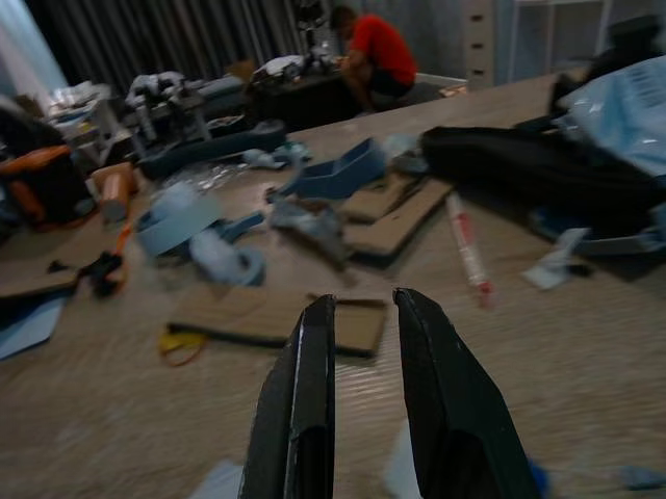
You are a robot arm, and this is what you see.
Please identify which of the spot at 62,305 and the spot at 614,288 is nearest the camera.

the spot at 614,288

I'd like the distance from the camera to the spot at 210,427.

0.218 m

When you look at this photo, can you tell me which of the two, the spot at 354,367 or the spot at 106,228, is positioned farther away from the camera that took it?

the spot at 106,228

